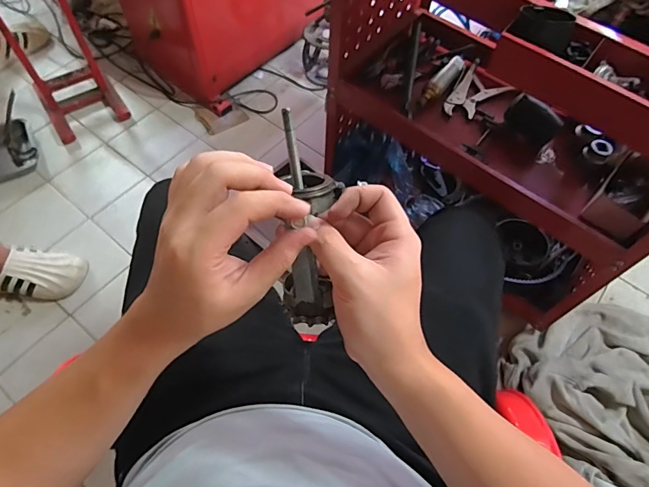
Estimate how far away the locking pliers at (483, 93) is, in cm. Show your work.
Opposite edges: (477, 63), (443, 111)
Physical size across the line of sight ≈ 12.9 cm
Size in pixels = √((477 - 443)² + (111 - 63)²) = 59 px
Focal length ≈ 430 px
Depth = focal length · physical size / size in pixels = 430 · 12.9 / 59 = 94.0 cm
